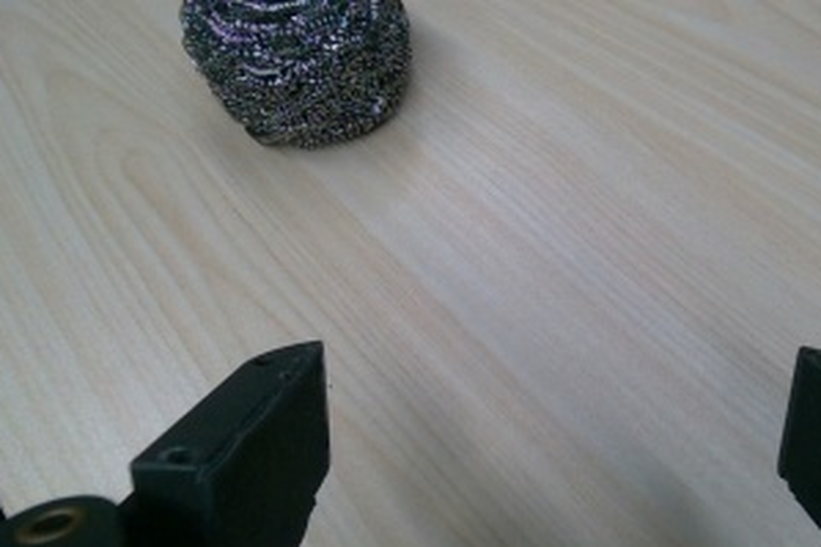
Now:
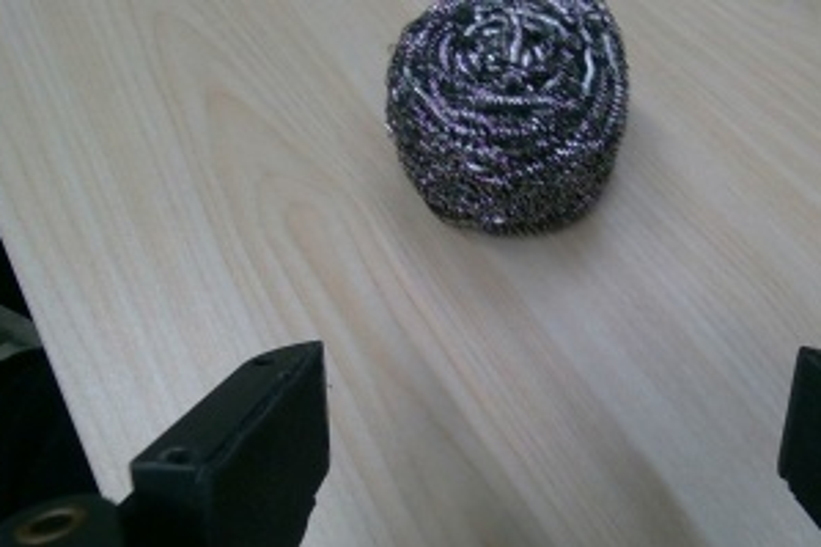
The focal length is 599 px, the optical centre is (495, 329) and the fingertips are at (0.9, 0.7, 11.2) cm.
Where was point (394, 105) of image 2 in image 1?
[187, 36]
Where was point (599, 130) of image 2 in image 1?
[362, 26]
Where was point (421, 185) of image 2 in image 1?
[230, 109]
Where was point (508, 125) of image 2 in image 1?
[275, 28]
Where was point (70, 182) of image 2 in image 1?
out of view
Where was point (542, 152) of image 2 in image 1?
[310, 49]
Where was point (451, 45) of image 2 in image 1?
out of view
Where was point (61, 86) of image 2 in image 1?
out of view
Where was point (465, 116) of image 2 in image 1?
[239, 27]
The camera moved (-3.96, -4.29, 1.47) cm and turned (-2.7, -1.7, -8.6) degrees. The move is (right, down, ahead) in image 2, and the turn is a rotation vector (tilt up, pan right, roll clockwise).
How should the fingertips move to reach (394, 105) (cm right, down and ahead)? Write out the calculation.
Same point in image 1: (187, 36)
Lens distortion: small
Without the rotation = (187, 36) rotated by (2.7, 1.7, 8.6) degrees = (251, -38)
Parallax in x = 251 - 394 = -143 px
Pixels from centre = 251 - 495 = -244 px
Depth = (focal length * move right - pixels from centre * move ahead) / parallax = (599 * (-3.96) - (-244) * 1.47) / (-143) = (-2372.04 - (-358.68)) / (-143) = -2013.36 / (-143) = 14.1 cm
Right of the camera = (x - centre x) * depth / focal length = (394 - 495) * 14.1 / 599 = -2.4 cm
Down from the camera = (y - centre y) * depth / focal length = (105 - 329) * 14.1 / 599 = -5.3 cm
Offset = (right, down, depth) - fingertips = (-2.4, -5.3, 14.1) - (0.9, 0.7, 11.2) = (-3.3, -6.0, 2.9) cm
Between the fingers? no
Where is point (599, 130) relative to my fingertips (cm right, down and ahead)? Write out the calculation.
Same point in image 1: (362, 26)
Lens distortion: small
Without the rotation = (362, 26) rotated by (2.7, 1.7, 8.6) degrees = (427, -24)
Parallax in x = 427 - 599 = -172 px
Pixels from centre = 427 - 495 = -68 px
Depth = (focal length * move right - pixels from centre * move ahead) / parallax = (599 * (-3.96) - (-68) * 1.47) / (-172) = (-2372.04 - (-99.96)) / (-172) = -2272.08 / (-172) = 13.2 cm
Right of the camera = (x - centre x) * depth / focal length = (599 - 495) * 13.2 / 599 = 2.3 cm
Down from the camera = (y - centre y) * depth / focal length = (130 - 329) * 13.2 / 599 = -4.4 cm
Offset = (right, down, depth) - fingertips = (2.3, -4.4, 13.2) - (0.9, 0.7, 11.2) = (1.4, -5.1, 2.0) cm
Between the fingers? no
